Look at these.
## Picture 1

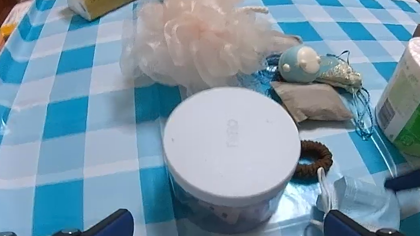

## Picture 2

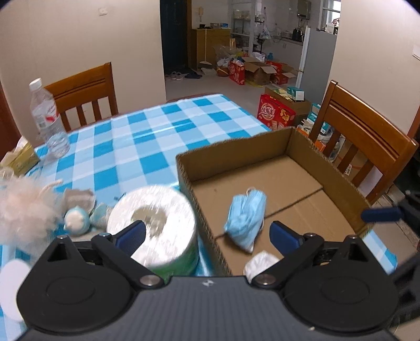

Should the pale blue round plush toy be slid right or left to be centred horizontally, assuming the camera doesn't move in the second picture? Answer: right
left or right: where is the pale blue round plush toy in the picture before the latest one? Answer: right
